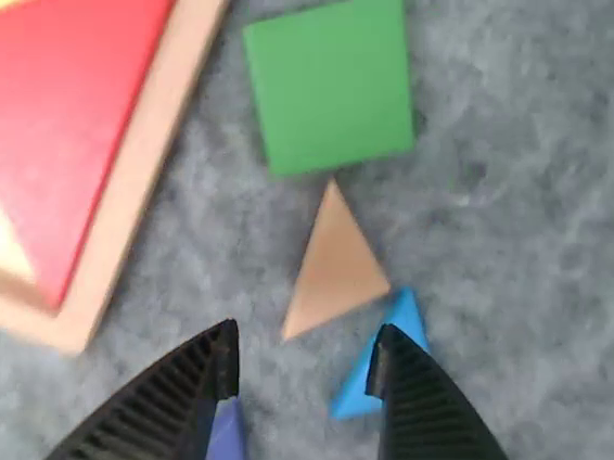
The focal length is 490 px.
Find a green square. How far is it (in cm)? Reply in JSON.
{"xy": [328, 65], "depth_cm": 11.6}
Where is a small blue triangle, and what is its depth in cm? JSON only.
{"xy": [352, 401], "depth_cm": 15.2}
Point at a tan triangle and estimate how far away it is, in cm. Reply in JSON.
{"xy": [343, 277], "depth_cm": 13.9}
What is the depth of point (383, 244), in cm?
13.9
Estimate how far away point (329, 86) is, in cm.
11.8
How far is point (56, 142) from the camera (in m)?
0.121
